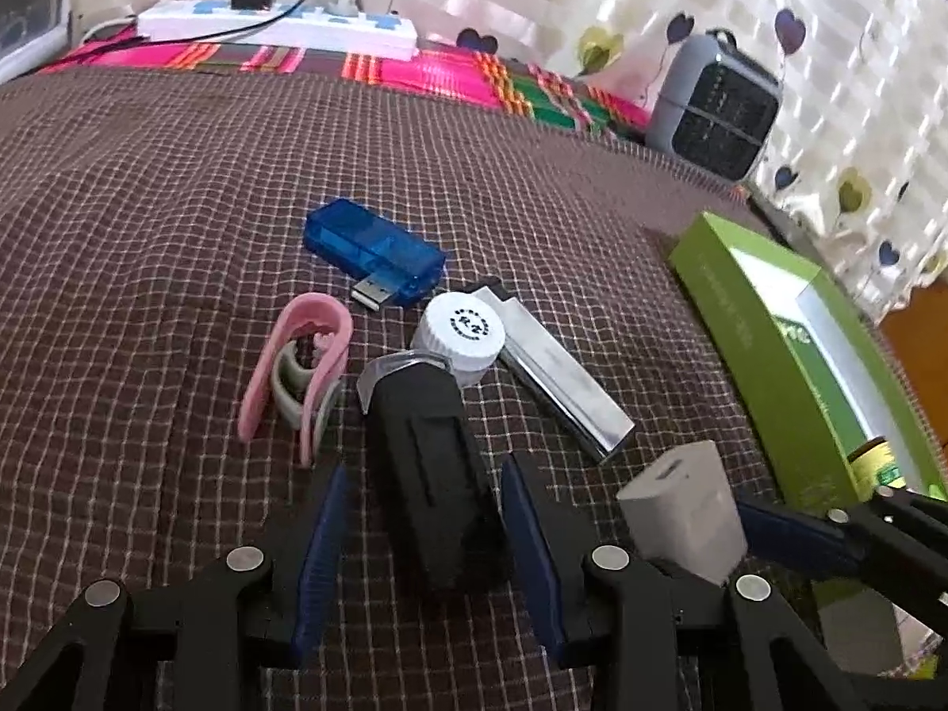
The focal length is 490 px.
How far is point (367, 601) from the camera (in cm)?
10.7
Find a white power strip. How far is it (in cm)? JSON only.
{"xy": [285, 28], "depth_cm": 34.2}
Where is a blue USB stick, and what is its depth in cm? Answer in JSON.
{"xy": [372, 251], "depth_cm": 16.9}
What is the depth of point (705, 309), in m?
0.22
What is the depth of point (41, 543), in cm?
8.8
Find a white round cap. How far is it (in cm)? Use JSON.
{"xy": [464, 331], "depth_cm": 14.8}
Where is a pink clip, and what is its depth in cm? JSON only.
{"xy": [297, 371], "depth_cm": 13.0}
